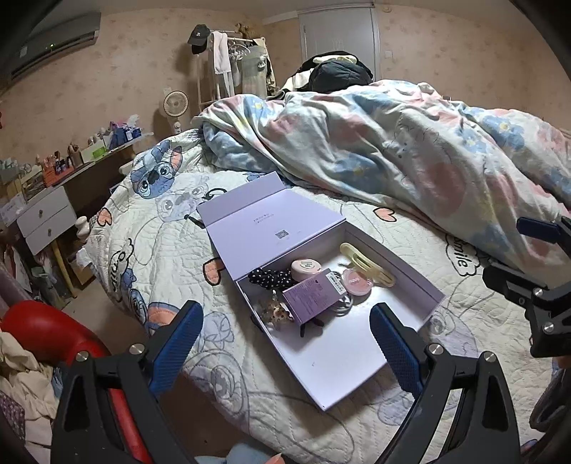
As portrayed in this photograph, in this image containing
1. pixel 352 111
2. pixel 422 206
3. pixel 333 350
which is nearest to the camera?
pixel 333 350

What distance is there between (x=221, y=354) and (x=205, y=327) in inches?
2.13

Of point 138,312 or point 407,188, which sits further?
point 407,188

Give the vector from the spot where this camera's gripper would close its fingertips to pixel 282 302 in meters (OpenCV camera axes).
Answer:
(-0.003, 0.063, 0.213)

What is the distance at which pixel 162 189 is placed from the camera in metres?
0.630

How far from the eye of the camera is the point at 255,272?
0.303 meters

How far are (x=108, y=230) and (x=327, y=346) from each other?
59.1 centimetres

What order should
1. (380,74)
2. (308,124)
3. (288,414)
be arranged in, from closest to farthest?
(288,414) → (308,124) → (380,74)

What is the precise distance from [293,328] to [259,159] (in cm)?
53.6

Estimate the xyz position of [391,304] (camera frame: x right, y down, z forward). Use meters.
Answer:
(0.168, 0.099, 0.306)

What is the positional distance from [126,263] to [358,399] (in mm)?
494

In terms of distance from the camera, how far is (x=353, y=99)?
20.60 inches

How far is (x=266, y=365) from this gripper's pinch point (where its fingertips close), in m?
0.186

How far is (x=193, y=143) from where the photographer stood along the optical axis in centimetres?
72.7

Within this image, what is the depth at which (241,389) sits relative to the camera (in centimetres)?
23.3

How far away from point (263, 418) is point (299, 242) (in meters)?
0.269

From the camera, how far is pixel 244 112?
0.707 meters

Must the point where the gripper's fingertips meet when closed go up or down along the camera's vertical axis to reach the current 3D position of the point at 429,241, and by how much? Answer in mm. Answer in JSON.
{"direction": "up", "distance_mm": 35}

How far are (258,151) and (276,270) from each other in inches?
18.30

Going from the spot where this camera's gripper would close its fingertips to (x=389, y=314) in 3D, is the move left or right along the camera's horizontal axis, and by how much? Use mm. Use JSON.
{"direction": "right", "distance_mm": 51}

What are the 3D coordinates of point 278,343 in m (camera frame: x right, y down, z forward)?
(-0.008, 0.147, 0.291)

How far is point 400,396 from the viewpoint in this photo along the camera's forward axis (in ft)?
0.676

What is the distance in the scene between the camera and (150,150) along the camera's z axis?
0.597 m

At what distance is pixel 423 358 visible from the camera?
62 mm

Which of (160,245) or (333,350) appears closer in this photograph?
(333,350)

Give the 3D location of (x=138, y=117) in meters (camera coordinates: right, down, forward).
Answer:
(-1.135, -0.960, 1.216)

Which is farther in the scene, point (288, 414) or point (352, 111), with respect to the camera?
point (352, 111)
